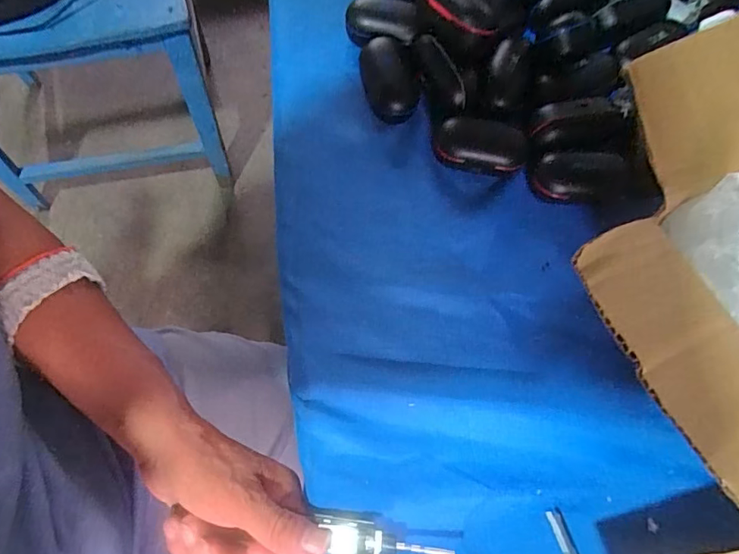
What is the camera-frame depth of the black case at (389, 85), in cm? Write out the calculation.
Edges: (378, 37), (400, 123)
Real size parallel to the image plane ≈ 6.8 cm
Size in the image = √((400 - 378)² + (123 - 37)²) = 89 px
Focal length ≈ 490 px
Distance = focal length · real size / size in the image = 490 · 6.8 / 89 = 37.4 cm
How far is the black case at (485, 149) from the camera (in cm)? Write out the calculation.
Edges: (431, 138), (527, 153)
Real size parallel to the image plane ≈ 7.1 cm
Size in the image = √((527 - 431)² + (153 - 138)²) = 97 px
Distance = focal length · real size / size in the image = 490 · 7.1 / 97 = 35.9 cm
